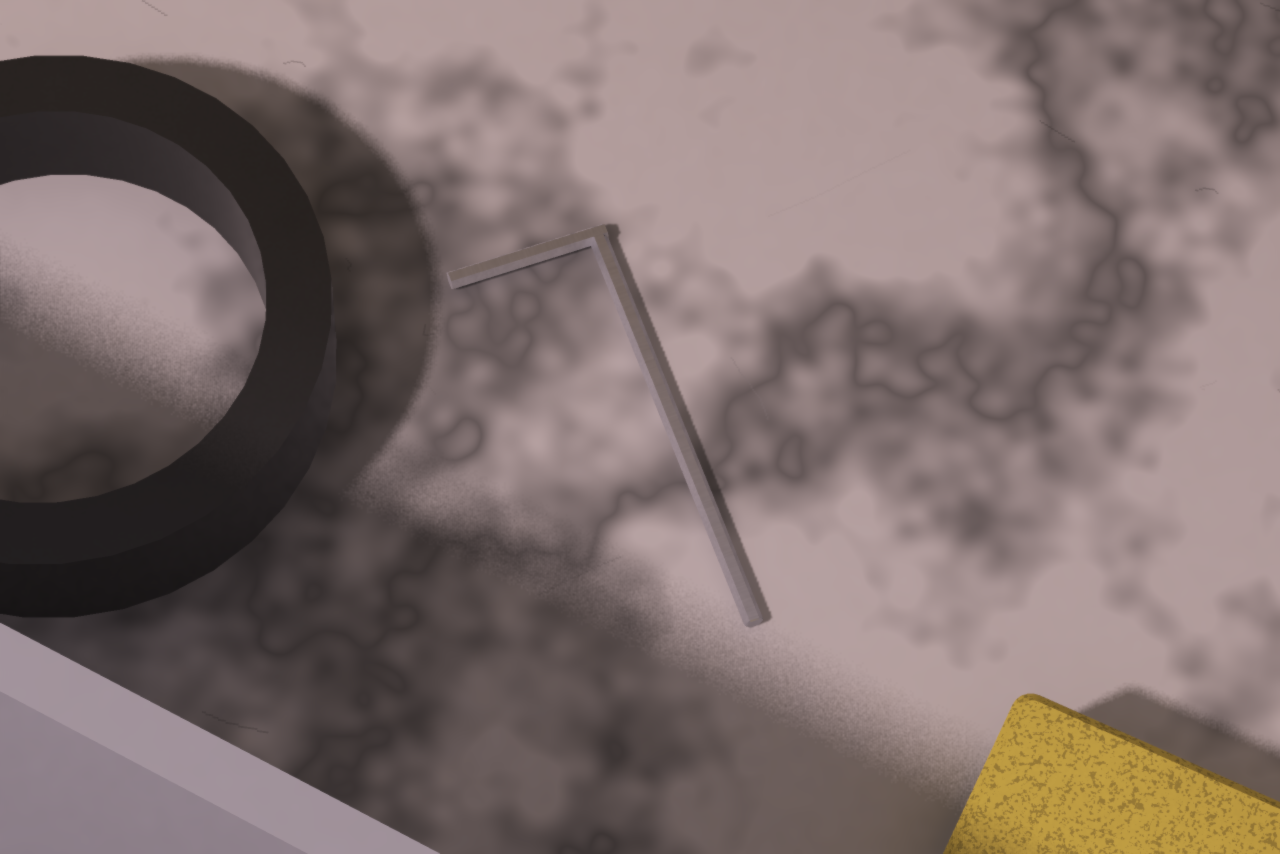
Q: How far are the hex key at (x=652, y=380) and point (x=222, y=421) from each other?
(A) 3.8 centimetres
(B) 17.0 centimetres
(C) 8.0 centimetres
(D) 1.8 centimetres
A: (C) 8.0 centimetres
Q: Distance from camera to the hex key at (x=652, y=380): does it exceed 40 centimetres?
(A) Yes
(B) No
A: (A) Yes
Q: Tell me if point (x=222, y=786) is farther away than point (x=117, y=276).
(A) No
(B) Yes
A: (A) No
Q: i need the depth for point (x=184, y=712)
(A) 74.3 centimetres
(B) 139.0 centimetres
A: (A) 74.3 centimetres
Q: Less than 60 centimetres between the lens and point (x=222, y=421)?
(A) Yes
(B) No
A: (B) No
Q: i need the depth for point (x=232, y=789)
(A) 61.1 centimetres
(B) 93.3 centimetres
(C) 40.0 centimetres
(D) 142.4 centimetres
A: (A) 61.1 centimetres
